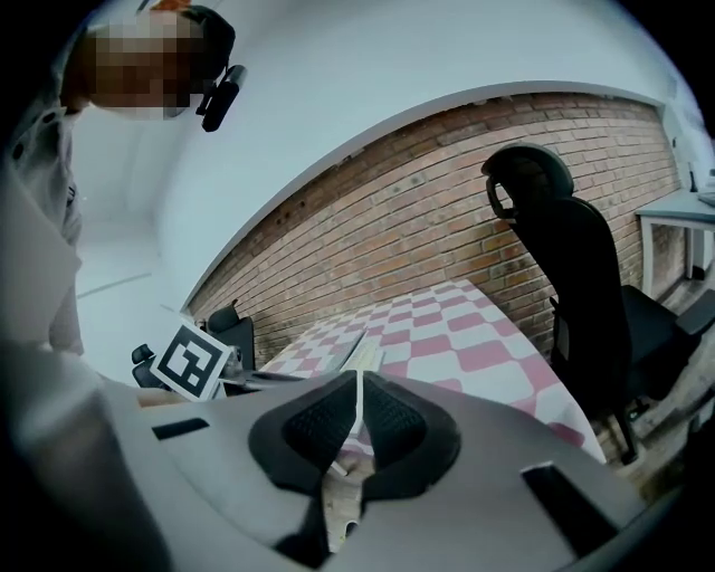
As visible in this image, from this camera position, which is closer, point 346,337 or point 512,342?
point 512,342

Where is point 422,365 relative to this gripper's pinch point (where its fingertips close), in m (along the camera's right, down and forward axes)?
(0.126, 0.096, 0.183)

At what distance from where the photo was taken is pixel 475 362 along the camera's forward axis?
23.5cm

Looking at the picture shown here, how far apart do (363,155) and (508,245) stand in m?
0.732

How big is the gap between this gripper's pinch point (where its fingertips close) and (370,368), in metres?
0.268

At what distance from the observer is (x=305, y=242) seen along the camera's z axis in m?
0.863

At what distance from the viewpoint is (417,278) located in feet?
2.365

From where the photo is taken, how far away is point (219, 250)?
3.141ft

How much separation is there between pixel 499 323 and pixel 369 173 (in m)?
0.730

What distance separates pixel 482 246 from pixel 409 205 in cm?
34.5

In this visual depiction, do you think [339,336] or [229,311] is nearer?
[339,336]

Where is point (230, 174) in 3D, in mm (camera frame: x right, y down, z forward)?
(-778, -675, 767)

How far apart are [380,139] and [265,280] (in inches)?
40.98

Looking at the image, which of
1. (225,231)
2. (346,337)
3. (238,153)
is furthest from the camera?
(225,231)

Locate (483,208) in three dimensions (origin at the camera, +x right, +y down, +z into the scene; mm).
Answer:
(495, -312, 554)

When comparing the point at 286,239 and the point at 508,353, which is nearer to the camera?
the point at 508,353

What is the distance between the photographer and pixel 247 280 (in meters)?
1.111

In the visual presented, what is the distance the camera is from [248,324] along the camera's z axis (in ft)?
2.969

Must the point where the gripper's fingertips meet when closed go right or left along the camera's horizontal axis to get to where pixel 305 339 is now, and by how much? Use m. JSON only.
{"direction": "left", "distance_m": 0.236}

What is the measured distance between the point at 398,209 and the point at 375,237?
0.154 metres

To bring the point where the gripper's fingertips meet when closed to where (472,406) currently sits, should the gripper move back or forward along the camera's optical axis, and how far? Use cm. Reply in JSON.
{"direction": "back", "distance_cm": 5.0}

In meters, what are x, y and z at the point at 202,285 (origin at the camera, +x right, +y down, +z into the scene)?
(-1.671, -0.009, 1.427)

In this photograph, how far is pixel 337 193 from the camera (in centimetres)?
73.6

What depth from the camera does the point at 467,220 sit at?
0.589m

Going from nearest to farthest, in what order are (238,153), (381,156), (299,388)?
(299,388)
(381,156)
(238,153)

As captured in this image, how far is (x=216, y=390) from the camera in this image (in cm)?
11.6

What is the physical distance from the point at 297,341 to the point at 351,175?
799mm
